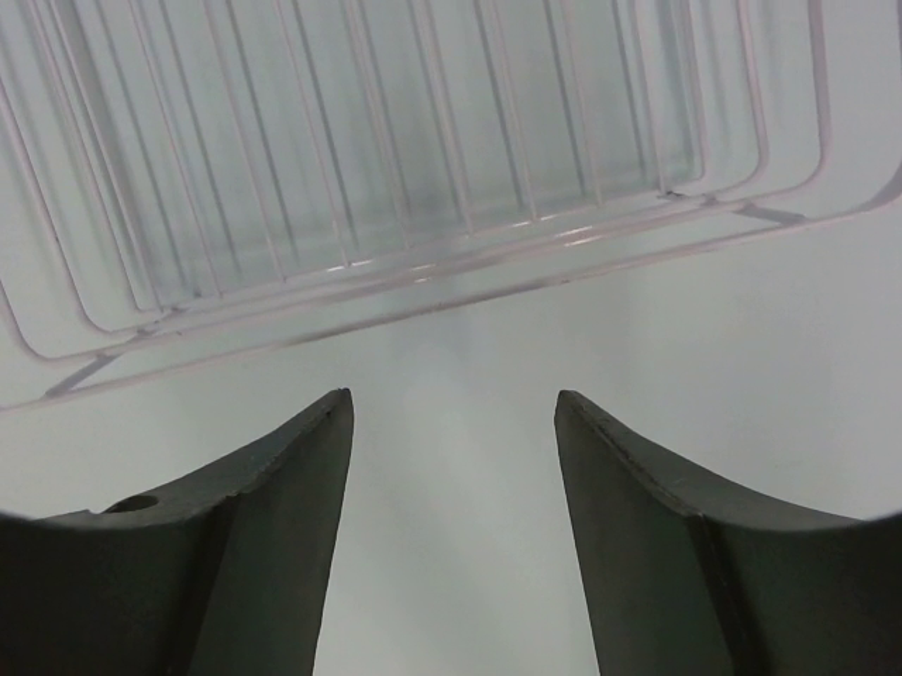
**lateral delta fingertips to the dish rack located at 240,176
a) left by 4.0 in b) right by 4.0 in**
a)

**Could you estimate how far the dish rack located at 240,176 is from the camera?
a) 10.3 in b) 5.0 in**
a)

